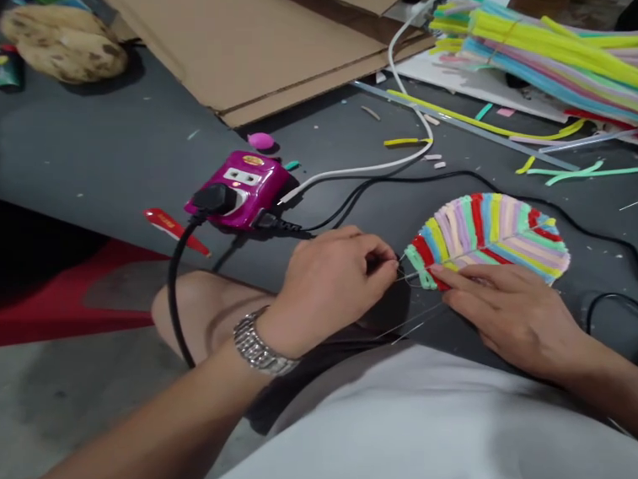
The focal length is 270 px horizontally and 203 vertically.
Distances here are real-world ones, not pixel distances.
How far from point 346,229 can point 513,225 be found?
0.173 metres

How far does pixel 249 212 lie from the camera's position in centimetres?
30.2

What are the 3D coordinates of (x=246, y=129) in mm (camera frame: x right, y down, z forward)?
(-77, -168, 358)

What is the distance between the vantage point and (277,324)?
0.206 m

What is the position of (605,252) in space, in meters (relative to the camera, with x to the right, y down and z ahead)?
(0.294, 0.019, 0.213)

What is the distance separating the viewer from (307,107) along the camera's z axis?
34.7 cm

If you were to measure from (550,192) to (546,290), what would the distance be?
0.512ft

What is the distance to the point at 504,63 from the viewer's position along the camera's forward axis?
9.60 inches

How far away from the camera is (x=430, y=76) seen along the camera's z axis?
0.307 m

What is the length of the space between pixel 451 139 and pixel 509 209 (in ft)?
0.422

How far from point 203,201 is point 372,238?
16.0cm

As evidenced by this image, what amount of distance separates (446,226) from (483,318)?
128 millimetres

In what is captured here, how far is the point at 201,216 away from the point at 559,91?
15.41 inches

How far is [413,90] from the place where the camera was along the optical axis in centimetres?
31.4

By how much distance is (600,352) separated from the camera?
158 millimetres

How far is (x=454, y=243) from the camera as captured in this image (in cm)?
25.4

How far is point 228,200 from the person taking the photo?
0.994 feet

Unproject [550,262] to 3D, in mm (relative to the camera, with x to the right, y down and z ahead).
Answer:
(225, 30, 219)
